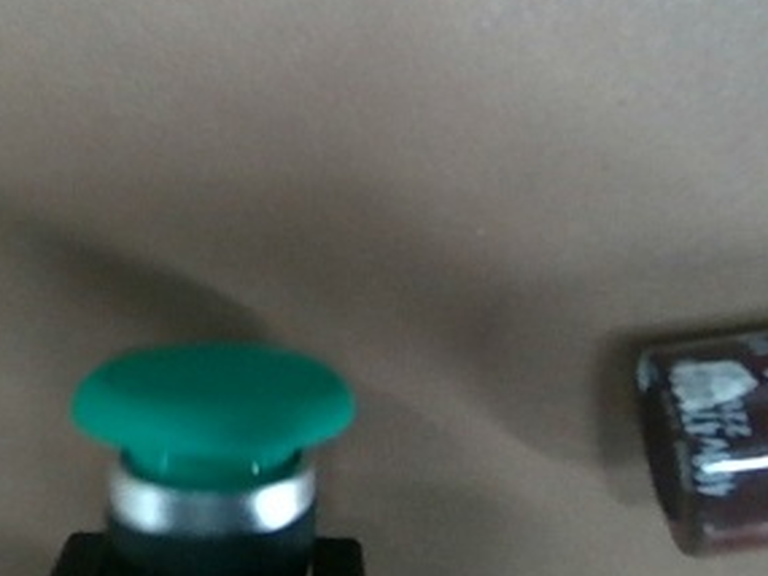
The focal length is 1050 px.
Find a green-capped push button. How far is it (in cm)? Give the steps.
Location: (219, 415)
Endpoints: (73, 408), (345, 424)
Apparent size = √((345 − 73)² + (424 − 408)²) = 272 px
Real size ≈ 3.6 cm
Distance from the camera = focal length × real size / apparent size = 1050 × 3.6 / 272 = 13.9 cm
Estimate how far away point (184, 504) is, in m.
0.133
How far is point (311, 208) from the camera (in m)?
0.155
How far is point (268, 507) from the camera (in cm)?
13.4
